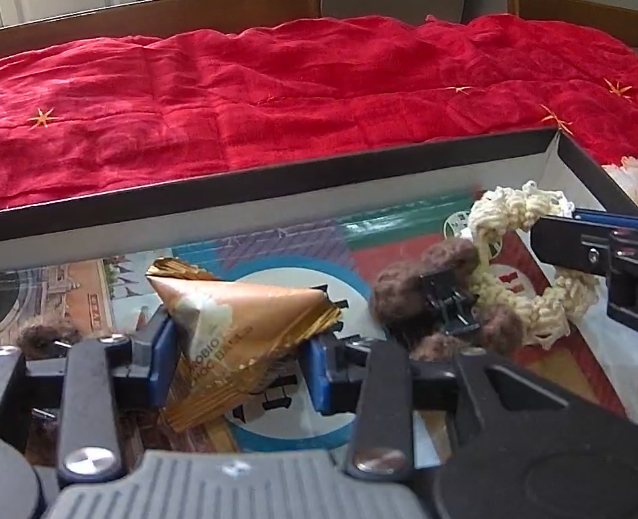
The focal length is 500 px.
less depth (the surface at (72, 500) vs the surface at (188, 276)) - the surface at (72, 500)
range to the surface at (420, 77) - 0.337 m
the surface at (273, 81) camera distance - 0.308 m
